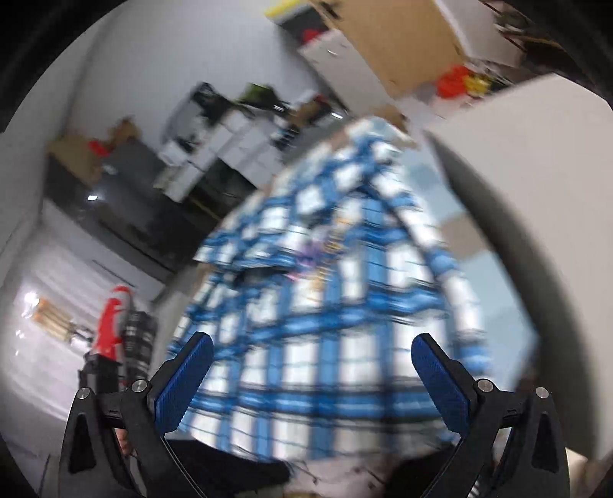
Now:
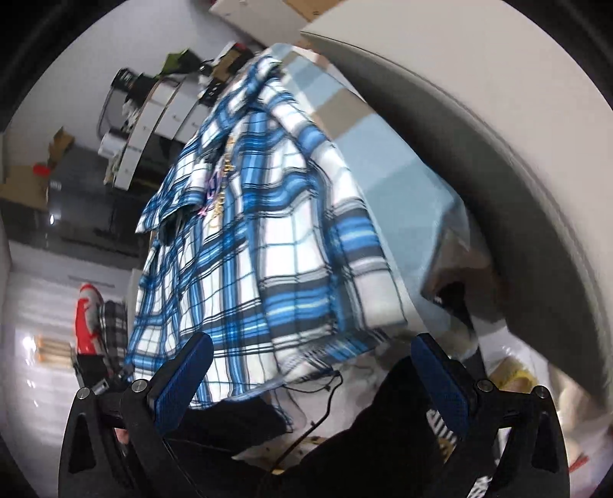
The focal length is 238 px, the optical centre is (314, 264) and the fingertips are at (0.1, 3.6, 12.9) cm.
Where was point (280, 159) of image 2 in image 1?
[401, 263]
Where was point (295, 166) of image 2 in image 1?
[420, 279]
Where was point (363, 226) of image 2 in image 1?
[483, 353]
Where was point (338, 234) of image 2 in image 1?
[460, 355]
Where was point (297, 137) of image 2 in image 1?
[427, 252]
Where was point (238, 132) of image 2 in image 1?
[356, 216]
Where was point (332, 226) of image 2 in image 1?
[456, 348]
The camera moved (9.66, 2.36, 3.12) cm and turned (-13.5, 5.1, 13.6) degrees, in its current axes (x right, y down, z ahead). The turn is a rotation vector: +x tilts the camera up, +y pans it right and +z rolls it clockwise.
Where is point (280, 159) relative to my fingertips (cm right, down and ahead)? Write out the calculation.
Same point in image 1: (401, 263)
Lens distortion: too large to triangulate
Depth: about 19.5 cm
Right of the camera: about -3.0 cm
Down from the camera: about -9.3 cm
From the fingertips = (right, down, depth) - fingertips = (-3.0, -9.3, 19.5) - (0.1, 3.6, 12.9) = (-3.1, -12.9, 6.6) cm
Would the fingertips close on that exact spot? no
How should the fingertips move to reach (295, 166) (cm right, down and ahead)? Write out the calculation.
Same point in image 1: (420, 279)
Lens distortion: too large to triangulate
Depth: about 17.9 cm
Right of the camera: about -1.5 cm
Down from the camera: about -7.9 cm
From the fingertips = (right, down, depth) - fingertips = (-1.5, -7.9, 17.9) - (0.1, 3.6, 12.9) = (-1.6, -11.5, 5.0) cm
Would the fingertips close on that exact spot? no
